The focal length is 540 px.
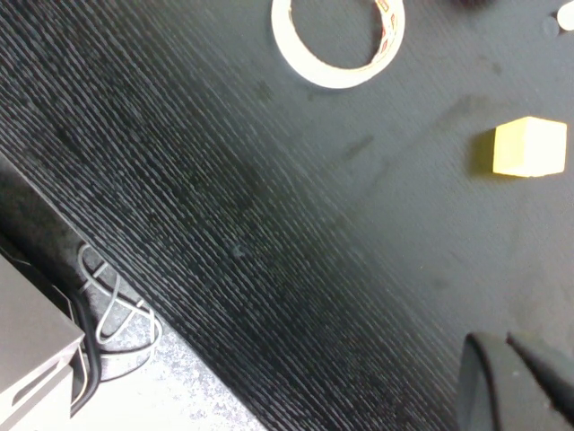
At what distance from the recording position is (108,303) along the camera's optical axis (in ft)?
3.662

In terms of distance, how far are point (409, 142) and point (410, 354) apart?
16.2 centimetres

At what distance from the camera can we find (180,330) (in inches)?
14.07

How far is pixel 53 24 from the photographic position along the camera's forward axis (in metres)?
0.340

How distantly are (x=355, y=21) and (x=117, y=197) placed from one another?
21.8cm

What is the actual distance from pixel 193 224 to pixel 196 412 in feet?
2.976

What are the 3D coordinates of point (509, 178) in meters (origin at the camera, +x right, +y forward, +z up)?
(0.188, 0.445, 0.035)

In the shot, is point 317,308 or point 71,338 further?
point 71,338

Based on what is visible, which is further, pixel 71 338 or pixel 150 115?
pixel 71 338

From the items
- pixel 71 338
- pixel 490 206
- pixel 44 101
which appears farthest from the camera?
pixel 71 338

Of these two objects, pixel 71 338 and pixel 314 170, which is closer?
pixel 314 170

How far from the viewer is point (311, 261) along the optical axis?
0.388 m

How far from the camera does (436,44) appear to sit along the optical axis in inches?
16.89

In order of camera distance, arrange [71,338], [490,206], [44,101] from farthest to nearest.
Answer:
[71,338], [490,206], [44,101]

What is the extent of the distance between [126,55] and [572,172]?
373mm

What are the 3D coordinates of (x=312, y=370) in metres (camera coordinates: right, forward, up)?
(0.023, 0.386, -0.106)

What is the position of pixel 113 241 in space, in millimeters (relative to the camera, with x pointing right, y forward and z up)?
(-106, 346, -12)

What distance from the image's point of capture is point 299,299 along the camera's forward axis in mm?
384

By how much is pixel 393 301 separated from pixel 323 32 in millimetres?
206

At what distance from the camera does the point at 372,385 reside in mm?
401

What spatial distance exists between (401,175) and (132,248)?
0.205 m

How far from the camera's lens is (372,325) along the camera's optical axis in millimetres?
403

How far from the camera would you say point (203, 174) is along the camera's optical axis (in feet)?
1.198
